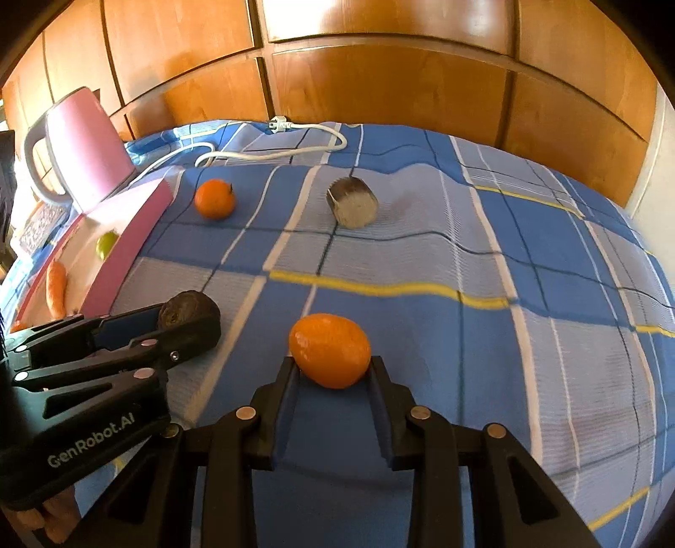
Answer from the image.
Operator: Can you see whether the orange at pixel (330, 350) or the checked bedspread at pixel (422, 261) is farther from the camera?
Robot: The checked bedspread.
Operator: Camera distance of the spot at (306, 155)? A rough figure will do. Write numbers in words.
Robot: Two hundred seventy millimetres.
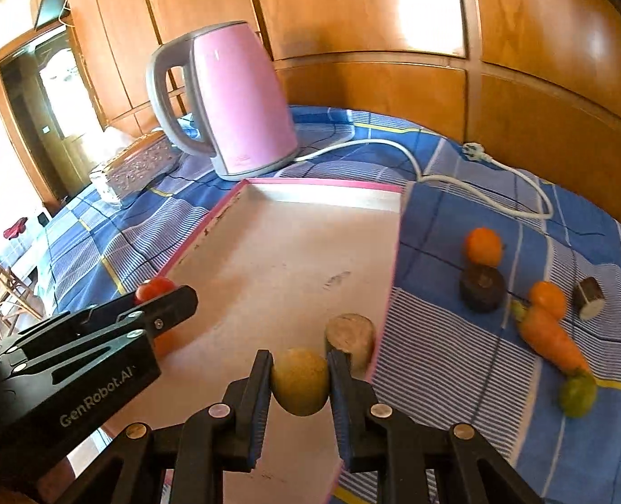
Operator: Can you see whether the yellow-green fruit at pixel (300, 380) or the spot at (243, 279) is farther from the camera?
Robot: The spot at (243, 279).
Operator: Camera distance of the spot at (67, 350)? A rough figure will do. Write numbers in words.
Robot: Sixty-nine millimetres.
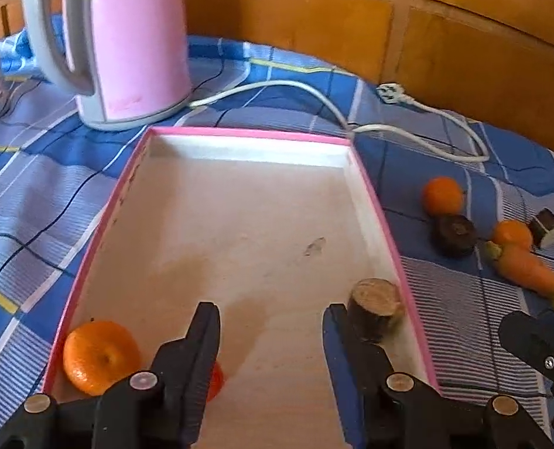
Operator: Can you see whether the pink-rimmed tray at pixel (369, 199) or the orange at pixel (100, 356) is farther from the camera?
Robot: The pink-rimmed tray.
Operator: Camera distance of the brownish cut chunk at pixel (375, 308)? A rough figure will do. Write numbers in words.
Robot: One hundred eighty-nine millimetres.
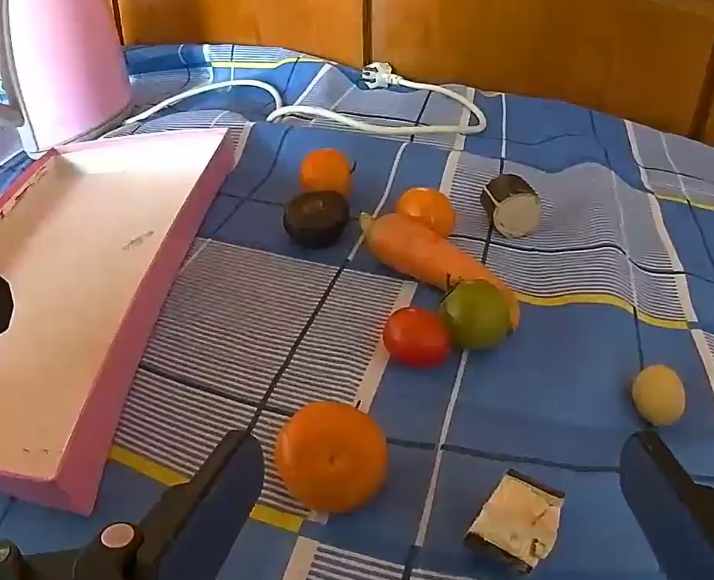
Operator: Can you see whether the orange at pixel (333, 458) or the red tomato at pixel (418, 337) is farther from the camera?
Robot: The red tomato.
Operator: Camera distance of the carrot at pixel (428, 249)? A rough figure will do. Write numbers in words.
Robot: Two hundred fifty-four millimetres.
